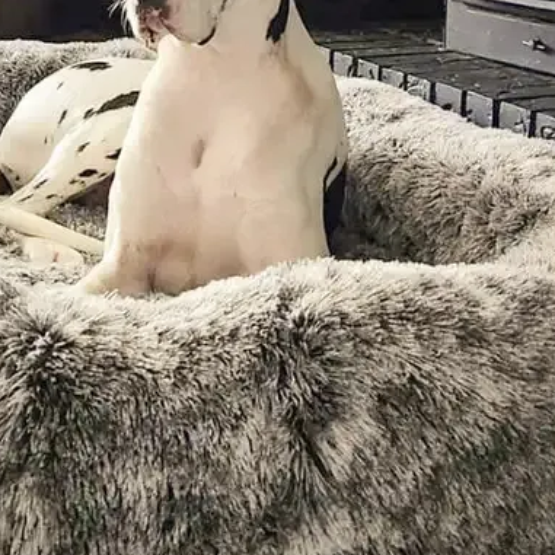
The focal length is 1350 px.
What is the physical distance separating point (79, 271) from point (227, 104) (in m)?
0.40

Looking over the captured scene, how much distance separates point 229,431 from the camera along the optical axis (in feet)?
3.84

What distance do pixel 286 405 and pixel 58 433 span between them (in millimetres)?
196

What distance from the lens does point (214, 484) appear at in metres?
1.16

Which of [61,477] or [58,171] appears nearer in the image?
[61,477]

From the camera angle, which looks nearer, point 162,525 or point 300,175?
point 162,525

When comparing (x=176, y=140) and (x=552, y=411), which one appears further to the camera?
(x=176, y=140)

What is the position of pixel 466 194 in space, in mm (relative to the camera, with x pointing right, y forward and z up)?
(265, 1905, 117)

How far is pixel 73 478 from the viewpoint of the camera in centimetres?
115

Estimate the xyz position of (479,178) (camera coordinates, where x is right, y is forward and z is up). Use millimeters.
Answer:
(282, 1895, 138)

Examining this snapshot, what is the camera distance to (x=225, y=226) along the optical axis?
1.80 metres

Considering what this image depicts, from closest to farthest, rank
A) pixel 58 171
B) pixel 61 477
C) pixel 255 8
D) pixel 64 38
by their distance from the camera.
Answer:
pixel 61 477
pixel 255 8
pixel 58 171
pixel 64 38

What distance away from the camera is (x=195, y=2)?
164 cm

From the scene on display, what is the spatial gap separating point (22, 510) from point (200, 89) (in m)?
0.79

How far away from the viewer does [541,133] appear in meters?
2.19

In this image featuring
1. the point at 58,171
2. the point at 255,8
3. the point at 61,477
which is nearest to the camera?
the point at 61,477

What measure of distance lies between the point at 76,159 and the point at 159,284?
1.45ft

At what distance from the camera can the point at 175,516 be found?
3.78 ft

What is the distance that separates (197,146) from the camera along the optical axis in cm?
180

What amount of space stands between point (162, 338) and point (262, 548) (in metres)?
0.21

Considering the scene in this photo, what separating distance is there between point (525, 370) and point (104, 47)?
69.2 inches

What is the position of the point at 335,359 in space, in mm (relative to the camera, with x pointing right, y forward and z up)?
(51, 1213, -72)

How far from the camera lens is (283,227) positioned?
5.81 ft
